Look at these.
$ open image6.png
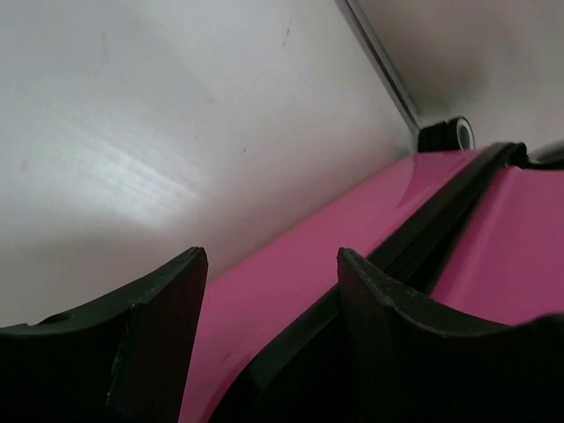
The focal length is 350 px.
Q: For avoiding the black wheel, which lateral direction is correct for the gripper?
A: left
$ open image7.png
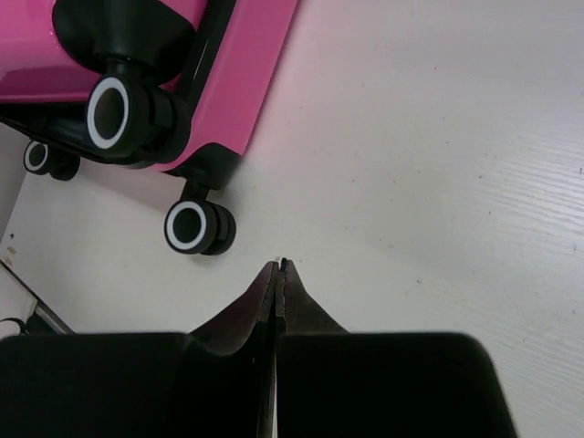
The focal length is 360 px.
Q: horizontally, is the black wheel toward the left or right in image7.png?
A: left
